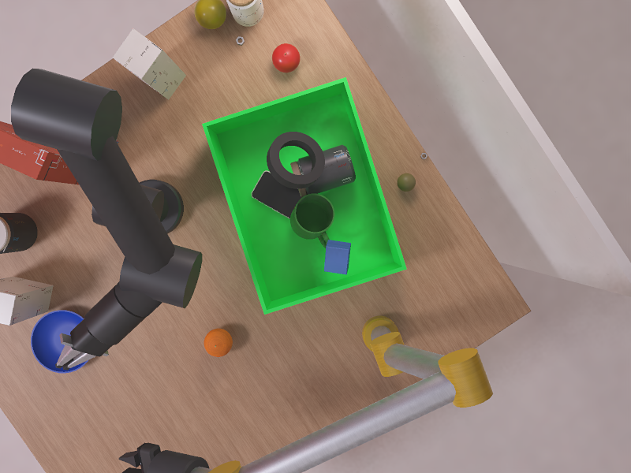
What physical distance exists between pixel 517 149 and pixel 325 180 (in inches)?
15.16

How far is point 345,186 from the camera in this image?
129.3 cm

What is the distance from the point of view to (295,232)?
1.268 meters

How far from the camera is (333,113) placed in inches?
50.68

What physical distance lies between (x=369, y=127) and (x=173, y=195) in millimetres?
448

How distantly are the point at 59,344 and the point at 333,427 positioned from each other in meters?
0.730

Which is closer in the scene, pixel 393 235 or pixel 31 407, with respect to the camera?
pixel 393 235

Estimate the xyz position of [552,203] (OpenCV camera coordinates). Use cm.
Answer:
(46.8, -6.5, 116.8)

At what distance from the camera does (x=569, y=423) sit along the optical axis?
210.1 centimetres

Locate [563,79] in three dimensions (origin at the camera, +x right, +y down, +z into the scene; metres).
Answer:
(0.862, -0.547, 2.055)

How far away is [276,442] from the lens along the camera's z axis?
1.318 metres

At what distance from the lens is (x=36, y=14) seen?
2048 mm

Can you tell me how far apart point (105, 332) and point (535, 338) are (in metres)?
1.615

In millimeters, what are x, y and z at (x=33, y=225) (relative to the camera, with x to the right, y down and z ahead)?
(-611, -23, 1281)

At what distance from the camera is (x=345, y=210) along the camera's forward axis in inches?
50.99

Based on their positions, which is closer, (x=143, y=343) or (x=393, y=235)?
(x=393, y=235)

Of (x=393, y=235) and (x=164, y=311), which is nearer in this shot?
(x=393, y=235)

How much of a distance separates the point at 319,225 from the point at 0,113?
1.417 meters

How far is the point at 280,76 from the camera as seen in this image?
1287 millimetres

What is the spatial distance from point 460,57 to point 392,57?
448mm

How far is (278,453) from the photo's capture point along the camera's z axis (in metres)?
0.901
